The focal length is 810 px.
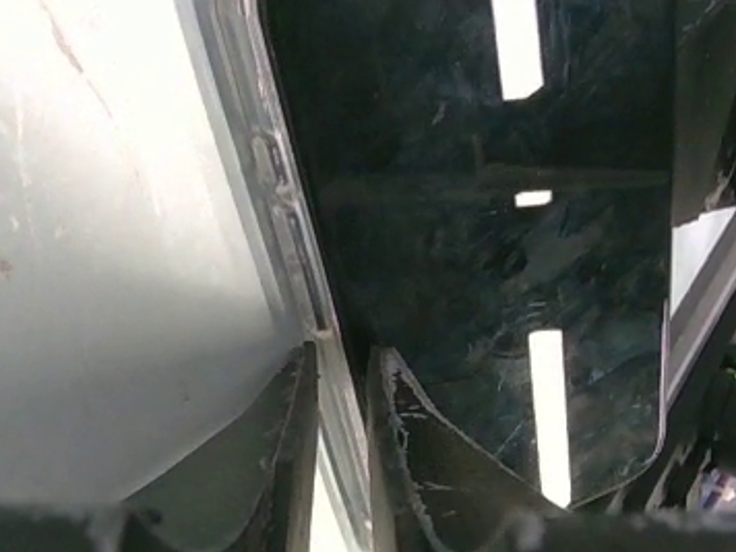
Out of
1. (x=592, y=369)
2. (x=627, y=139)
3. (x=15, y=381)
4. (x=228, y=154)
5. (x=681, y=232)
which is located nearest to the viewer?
(x=15, y=381)

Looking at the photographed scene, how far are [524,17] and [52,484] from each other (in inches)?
3.92

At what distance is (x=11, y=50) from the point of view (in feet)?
0.309

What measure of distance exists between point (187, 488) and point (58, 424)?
38mm

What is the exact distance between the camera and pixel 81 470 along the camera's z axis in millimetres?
116

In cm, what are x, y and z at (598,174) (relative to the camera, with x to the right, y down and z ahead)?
(4.2, -1.9, 14.9)

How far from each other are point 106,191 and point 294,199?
0.100 feet

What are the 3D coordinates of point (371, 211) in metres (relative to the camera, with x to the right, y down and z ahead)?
(0.000, -0.011, 0.133)

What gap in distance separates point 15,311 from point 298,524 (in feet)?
0.153

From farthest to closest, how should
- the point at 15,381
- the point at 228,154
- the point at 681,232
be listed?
the point at 681,232
the point at 228,154
the point at 15,381

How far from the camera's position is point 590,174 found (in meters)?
0.149

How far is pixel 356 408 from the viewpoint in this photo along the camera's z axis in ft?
0.507

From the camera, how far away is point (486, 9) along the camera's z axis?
12.4 centimetres

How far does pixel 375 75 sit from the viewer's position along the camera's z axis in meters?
0.122

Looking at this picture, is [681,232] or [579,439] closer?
[579,439]

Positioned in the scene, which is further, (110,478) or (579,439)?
(579,439)

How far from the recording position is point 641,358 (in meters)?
0.181

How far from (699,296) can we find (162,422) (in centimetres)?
32.7

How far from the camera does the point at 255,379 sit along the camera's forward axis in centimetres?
14.3

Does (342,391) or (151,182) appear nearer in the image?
(151,182)

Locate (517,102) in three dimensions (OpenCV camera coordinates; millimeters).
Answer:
(25, -29, 135)

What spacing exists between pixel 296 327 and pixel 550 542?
0.117 m

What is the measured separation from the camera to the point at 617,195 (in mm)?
154
